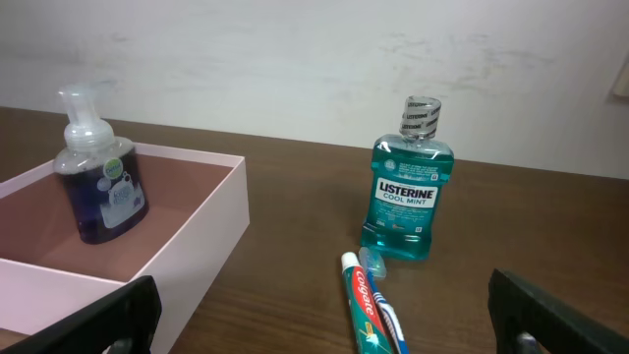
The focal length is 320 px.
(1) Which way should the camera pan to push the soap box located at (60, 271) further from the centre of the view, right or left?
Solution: Right
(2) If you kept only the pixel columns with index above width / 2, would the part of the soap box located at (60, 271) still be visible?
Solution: No
